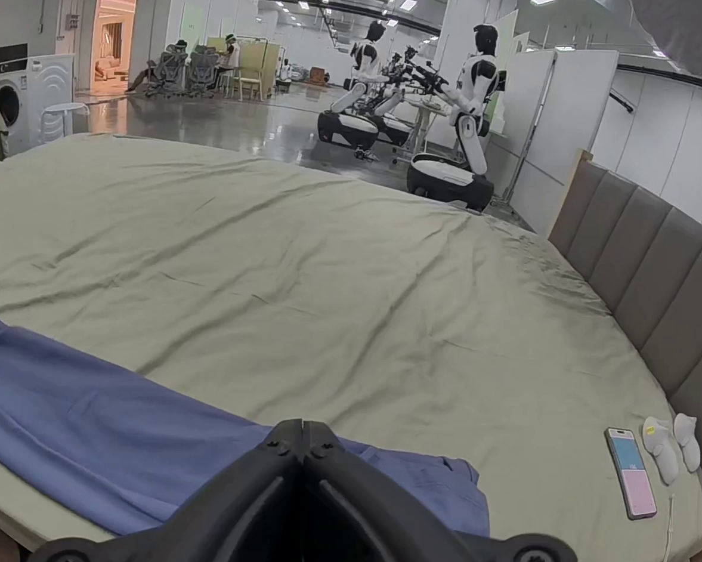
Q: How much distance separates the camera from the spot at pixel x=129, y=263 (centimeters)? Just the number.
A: 44.6
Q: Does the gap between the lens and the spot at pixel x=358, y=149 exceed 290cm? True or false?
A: true
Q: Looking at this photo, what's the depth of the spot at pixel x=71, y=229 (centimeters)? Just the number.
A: 47.1
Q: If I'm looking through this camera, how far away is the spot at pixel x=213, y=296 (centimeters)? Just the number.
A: 44.8
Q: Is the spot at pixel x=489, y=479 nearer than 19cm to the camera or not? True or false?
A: false
